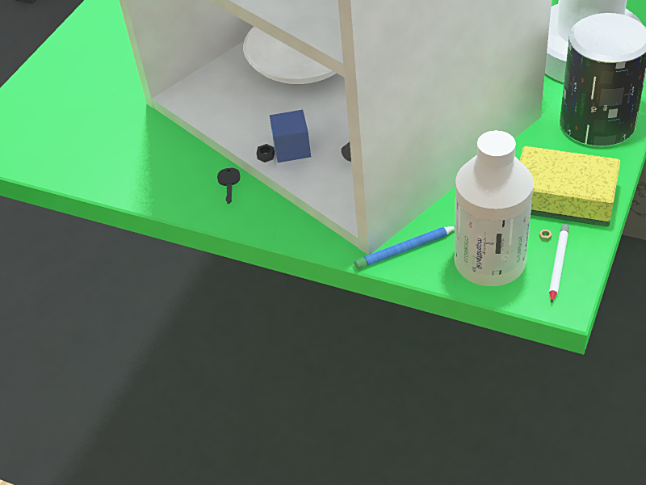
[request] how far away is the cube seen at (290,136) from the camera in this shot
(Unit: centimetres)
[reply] 99.1 centimetres
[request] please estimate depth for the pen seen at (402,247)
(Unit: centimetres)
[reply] 93.0 centimetres
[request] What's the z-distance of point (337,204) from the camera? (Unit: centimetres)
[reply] 96.7 centimetres
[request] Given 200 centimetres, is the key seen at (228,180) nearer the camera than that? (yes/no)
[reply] Yes
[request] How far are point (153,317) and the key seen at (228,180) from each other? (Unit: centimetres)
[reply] 74.0 centimetres
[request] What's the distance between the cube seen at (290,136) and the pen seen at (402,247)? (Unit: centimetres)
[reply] 16.0 centimetres
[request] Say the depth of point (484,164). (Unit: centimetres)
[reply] 82.4 centimetres
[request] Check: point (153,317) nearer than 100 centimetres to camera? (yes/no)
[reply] No
